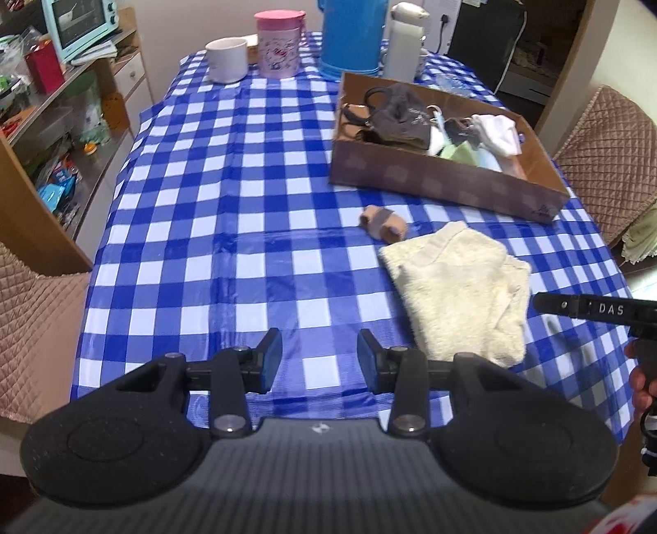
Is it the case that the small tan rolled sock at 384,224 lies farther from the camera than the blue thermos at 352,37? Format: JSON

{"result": false}

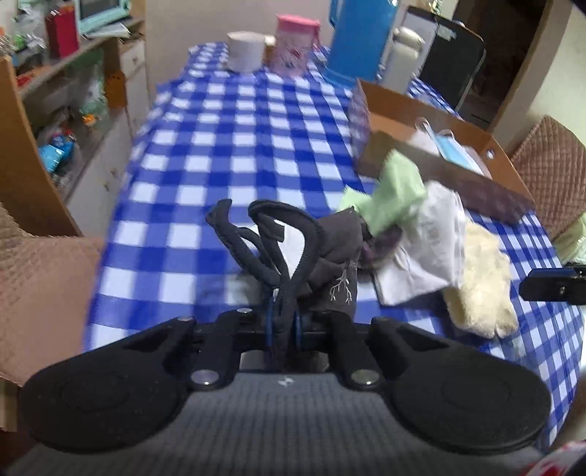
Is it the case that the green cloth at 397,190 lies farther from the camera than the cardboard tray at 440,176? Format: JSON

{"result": false}

